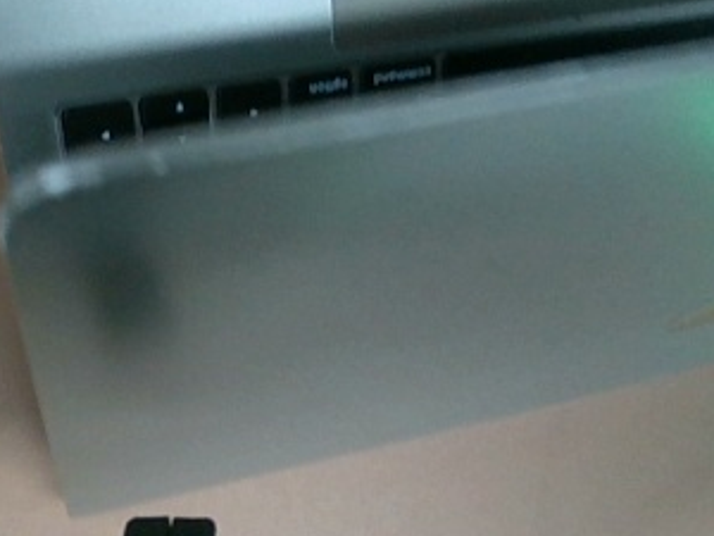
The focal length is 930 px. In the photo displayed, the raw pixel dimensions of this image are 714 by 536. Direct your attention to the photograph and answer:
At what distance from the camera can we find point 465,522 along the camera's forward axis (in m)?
0.34

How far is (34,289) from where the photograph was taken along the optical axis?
0.22 m

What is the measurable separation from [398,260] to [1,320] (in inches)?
4.33

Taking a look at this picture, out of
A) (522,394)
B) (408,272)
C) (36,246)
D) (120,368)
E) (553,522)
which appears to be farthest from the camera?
(553,522)

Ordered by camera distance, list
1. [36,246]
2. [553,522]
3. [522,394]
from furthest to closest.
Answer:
1. [553,522]
2. [522,394]
3. [36,246]

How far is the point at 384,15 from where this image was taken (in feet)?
0.77

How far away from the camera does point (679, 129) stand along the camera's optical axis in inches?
10.99

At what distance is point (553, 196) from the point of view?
0.895 feet

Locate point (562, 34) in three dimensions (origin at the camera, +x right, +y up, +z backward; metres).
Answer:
(0.055, 0.064, -0.258)

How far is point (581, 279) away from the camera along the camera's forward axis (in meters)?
0.29

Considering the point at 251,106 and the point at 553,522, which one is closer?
the point at 251,106

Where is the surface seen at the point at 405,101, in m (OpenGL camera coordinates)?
(0.012, 0.044, -0.246)

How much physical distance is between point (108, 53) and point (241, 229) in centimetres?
5.7

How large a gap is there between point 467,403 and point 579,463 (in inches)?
2.52

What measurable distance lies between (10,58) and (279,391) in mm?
124

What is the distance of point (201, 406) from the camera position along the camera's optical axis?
26.4 centimetres

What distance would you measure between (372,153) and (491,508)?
0.16m

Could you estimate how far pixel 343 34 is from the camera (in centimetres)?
23.2

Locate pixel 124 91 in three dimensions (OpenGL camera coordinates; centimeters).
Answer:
(-5.6, 4.3, -21.6)

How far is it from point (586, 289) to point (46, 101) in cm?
17.3

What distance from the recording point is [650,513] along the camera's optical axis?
372 mm

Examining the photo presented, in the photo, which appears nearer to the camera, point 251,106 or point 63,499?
point 251,106

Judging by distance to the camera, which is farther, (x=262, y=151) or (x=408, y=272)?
(x=408, y=272)
